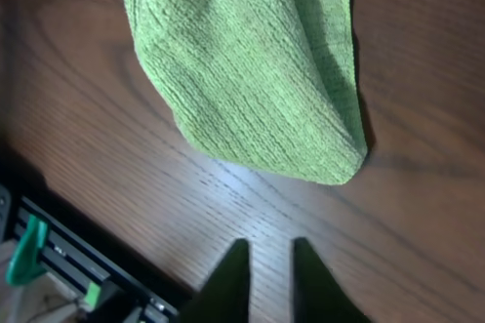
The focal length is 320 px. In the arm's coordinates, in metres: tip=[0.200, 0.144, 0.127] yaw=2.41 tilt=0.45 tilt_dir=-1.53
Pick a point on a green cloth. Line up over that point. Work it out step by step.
Green cloth: pixel (243, 35)
Spot straight below the gripper: (326, 179)
Error right in the picture ≈ -0.054 m
Error up in the picture ≈ 0.093 m
Picture right, in the arm's axes = (cos(yaw), sin(yaw)) = (cos(2.41), sin(2.41)) = (-0.744, 0.668)
Picture up, in the arm's axes = (-sin(yaw), cos(yaw)) = (-0.668, -0.744)
Move = error right × picture right + error up × picture up = -0.054 × (-0.744, 0.668) + 0.093 × (-0.668, -0.744) = (-0.022, -0.105) m
Goal = tip + move = (0.200, 0.144) + (-0.022, -0.105) = (0.178, 0.039) m
Distance to move = √((-0.022)² + (-0.105)²) = 0.107 m
Lined up already (within 0.02 m)? 0.107 ≥ 0.02, so no
